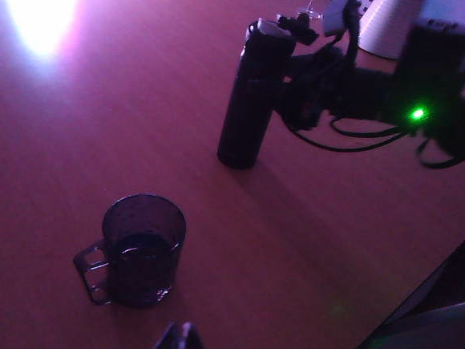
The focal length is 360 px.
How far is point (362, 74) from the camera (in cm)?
41.1
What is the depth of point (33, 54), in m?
0.69
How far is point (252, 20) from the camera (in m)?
1.01
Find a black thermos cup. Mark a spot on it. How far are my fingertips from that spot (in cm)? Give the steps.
Where the fingertips would meet: at (179, 337), depth ≈ 9.5 cm
Black thermos cup: at (269, 46), depth ≈ 43.9 cm
Ahead = object depth − fingertip depth = 43.9 − 9.5 = 34.4 cm
Right of the fingertips ≈ 7.5 cm
Down from the fingertips ≈ -21.2 cm
Total distance = √(ahead² + right² + down²) = √(34.4² + 7.5² + (-21.2)²) = 41.1 cm
